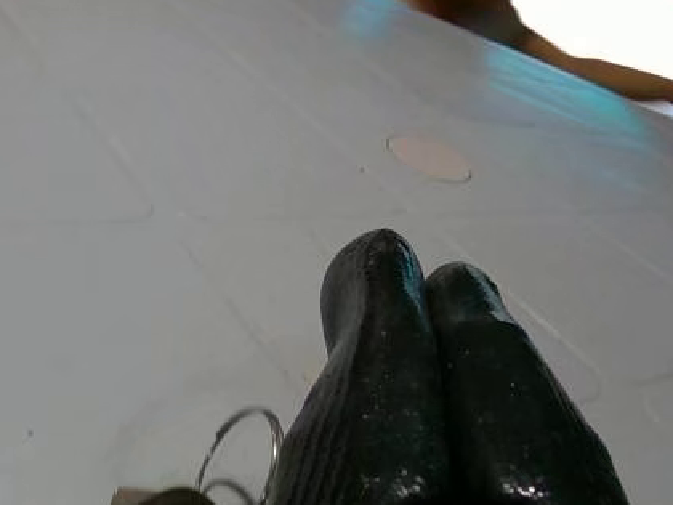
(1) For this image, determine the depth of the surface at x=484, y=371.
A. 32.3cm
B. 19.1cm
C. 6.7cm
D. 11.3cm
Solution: C. 6.7cm
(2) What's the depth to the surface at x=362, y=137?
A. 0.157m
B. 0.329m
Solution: B. 0.329m
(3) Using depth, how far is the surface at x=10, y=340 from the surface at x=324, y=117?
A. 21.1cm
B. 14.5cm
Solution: A. 21.1cm
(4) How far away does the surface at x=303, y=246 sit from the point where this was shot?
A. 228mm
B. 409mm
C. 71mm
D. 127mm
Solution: A. 228mm
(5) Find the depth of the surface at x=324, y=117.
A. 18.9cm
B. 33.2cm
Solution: B. 33.2cm
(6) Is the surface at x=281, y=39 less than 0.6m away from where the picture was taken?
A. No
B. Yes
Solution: B. Yes
